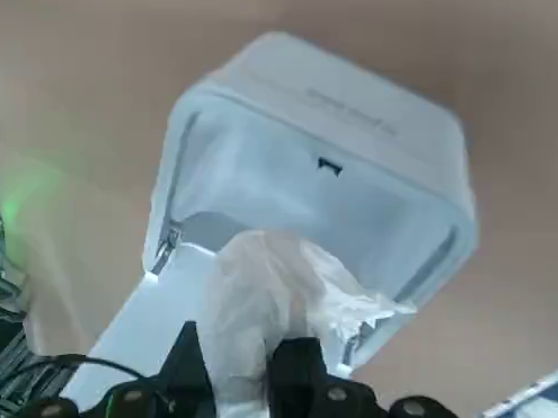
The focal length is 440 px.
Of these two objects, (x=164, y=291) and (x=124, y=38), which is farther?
(x=124, y=38)

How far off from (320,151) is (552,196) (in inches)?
7.78

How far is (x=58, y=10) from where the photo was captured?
0.319 m

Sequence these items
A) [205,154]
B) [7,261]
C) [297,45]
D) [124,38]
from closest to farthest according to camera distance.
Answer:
[205,154] < [297,45] < [124,38] < [7,261]

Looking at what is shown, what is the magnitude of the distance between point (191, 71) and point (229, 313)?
234mm

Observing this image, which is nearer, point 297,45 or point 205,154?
point 205,154

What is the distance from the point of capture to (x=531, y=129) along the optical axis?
10.70 inches

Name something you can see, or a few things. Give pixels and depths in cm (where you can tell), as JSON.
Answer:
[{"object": "used tissue", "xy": [272, 288]}, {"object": "stainless steel trash bin", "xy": [365, 140], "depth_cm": 20.1}]

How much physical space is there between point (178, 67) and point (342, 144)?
0.181 metres

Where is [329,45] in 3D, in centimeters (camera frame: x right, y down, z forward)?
(3.2, -10.5, 27.8)

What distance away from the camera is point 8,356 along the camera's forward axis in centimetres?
103.3

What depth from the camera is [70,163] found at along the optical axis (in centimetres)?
41.1

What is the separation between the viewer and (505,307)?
362mm

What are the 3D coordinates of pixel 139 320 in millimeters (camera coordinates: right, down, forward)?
(-81, 65, 252)

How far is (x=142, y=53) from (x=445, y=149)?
8.88 inches

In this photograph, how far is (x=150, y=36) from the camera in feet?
1.016

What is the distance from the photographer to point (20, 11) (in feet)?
1.074

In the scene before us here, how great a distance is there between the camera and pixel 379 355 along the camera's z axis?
17.63 inches
